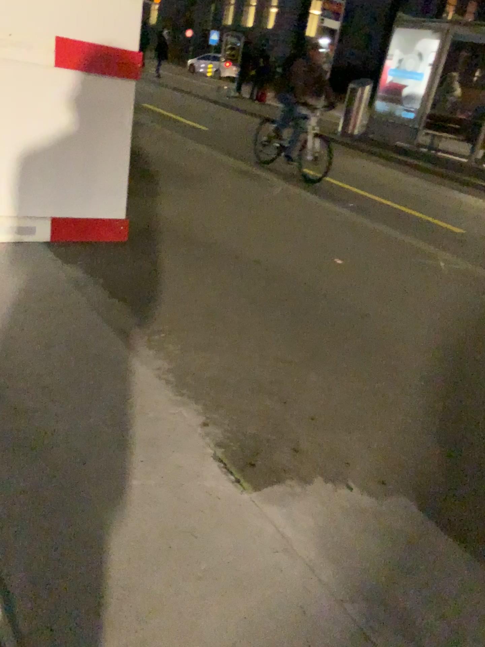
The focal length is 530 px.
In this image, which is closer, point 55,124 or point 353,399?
point 353,399

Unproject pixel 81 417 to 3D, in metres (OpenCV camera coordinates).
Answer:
(-0.53, 0.33, 1.76)

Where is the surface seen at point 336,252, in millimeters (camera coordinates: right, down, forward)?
(756, -510, 4277)

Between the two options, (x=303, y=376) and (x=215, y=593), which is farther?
(x=303, y=376)

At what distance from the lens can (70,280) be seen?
9.14 ft

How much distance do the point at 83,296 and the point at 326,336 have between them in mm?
1244

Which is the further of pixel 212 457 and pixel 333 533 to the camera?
pixel 212 457

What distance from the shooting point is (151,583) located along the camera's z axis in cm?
126

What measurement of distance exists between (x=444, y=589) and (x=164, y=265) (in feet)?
7.63

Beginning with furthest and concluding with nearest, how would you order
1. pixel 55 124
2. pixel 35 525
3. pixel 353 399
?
pixel 55 124, pixel 353 399, pixel 35 525

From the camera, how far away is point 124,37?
295 centimetres

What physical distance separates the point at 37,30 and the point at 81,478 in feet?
7.76

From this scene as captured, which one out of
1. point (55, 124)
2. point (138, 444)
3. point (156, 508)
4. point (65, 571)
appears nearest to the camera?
point (65, 571)

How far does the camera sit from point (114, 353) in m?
2.17

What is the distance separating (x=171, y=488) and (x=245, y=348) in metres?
0.99

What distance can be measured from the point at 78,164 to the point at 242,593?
8.54 ft

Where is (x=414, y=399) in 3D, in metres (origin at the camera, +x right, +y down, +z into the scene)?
(0.76, 0.36, 2.34)

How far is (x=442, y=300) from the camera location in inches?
145

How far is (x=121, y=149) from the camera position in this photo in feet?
10.6

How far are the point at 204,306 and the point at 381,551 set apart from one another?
1598mm

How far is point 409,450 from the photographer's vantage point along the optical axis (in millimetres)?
1989

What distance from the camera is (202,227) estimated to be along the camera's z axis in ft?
13.5

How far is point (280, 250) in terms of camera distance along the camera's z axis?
4004mm
